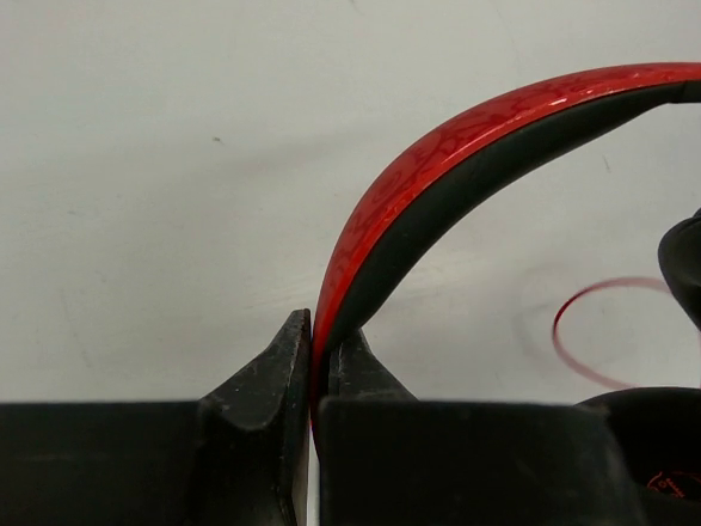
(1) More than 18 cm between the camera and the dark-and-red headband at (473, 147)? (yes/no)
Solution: No.
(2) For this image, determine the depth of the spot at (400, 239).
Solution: ~10.7 cm.
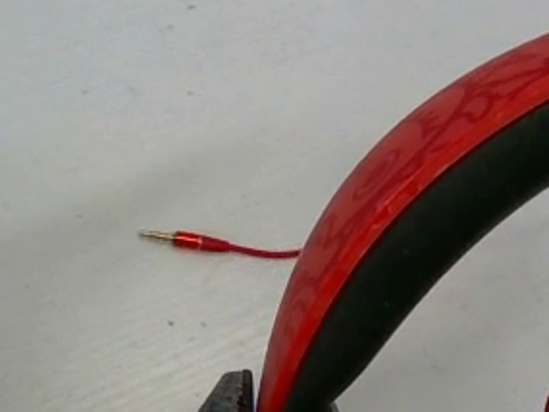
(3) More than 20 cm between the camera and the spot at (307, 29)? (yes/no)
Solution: Yes.
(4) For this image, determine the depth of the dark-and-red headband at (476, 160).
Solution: ~10.2 cm.
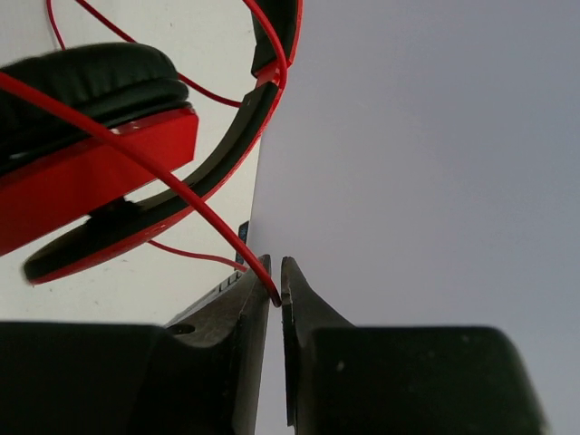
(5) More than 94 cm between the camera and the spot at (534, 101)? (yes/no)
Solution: No.
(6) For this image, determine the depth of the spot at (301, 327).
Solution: ~7.5 cm.
